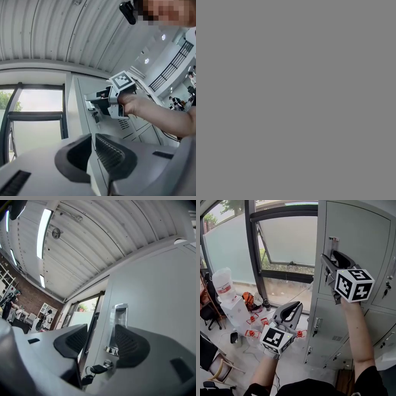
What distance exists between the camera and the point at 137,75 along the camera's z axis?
5.399 m

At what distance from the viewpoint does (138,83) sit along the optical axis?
5.559m

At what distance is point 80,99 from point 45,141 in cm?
88.3

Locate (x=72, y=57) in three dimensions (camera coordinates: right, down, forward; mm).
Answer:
(-540, -869, 1218)

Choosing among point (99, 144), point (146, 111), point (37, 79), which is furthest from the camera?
point (37, 79)

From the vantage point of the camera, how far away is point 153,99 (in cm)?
443.5

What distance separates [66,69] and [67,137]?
4.022ft

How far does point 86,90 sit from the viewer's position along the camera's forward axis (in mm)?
381

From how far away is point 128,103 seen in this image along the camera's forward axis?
203 millimetres

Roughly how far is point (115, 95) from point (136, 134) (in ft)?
1.031

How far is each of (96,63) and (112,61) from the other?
419mm

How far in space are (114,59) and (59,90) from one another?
150.7 cm

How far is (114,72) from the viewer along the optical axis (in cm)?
174.8

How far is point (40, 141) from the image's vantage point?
1.881 ft

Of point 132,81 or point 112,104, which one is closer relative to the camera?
point 132,81

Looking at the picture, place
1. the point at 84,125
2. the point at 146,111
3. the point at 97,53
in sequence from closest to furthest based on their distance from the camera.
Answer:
1. the point at 146,111
2. the point at 84,125
3. the point at 97,53

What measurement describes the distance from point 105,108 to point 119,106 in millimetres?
73

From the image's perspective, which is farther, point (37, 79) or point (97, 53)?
point (97, 53)

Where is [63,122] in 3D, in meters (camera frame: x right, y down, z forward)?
(-0.492, 0.347, 0.810)

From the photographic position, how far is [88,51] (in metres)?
1.224

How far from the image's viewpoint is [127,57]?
141.0cm

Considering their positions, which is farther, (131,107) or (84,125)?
(84,125)

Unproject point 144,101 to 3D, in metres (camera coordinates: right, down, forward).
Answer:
(0.152, 0.010, 0.188)
